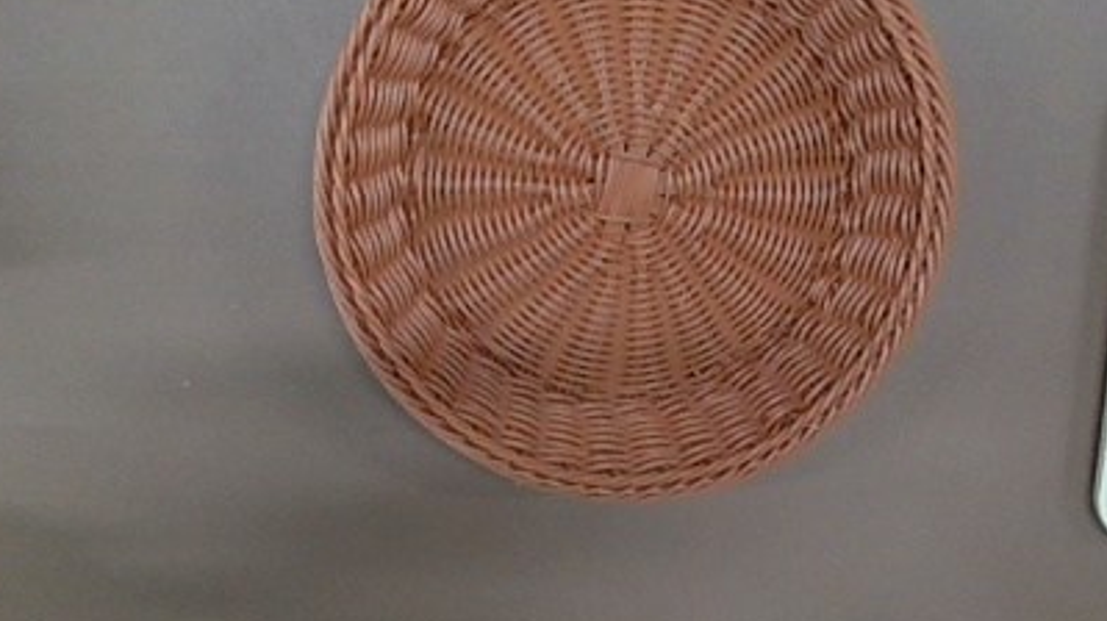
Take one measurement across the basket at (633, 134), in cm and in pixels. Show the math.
Real size ≈ 28.9 cm
Edge pixels: (317, 171), (953, 171)
Size in pixels = 953 - 317 = 636 px
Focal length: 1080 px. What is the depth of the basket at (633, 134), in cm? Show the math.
Distance from the camera = focal length * real size / size in pixels = 1080 * 28.9 / 636 = 49.1 cm
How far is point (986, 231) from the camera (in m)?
0.562
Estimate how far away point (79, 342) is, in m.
0.543
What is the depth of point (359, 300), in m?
0.494
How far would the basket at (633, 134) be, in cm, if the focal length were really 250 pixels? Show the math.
Distance from the camera = focal length * real size / size in pixels = 250 * 28.9 / 636 = 11.4 cm
